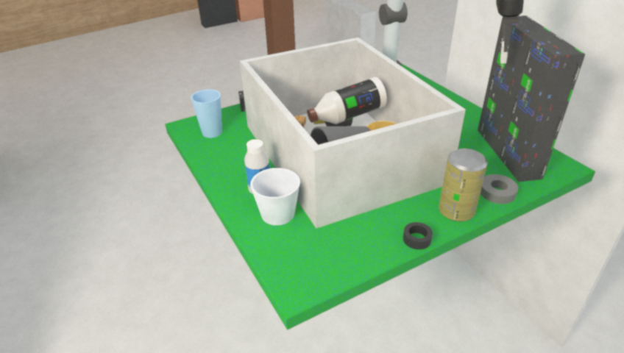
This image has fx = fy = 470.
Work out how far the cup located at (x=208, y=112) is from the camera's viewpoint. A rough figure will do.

Its depth is about 107 cm.

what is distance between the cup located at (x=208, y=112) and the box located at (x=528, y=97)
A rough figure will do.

I'd say 67 cm.

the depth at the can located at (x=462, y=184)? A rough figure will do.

I'd estimate 81 cm.

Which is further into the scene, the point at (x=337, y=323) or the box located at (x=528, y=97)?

The point at (x=337, y=323) is more distant.

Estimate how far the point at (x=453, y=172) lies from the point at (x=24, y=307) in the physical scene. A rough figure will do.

165 cm

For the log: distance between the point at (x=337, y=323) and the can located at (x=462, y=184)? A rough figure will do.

The distance is about 98 cm.

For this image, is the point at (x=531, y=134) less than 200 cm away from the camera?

Yes.

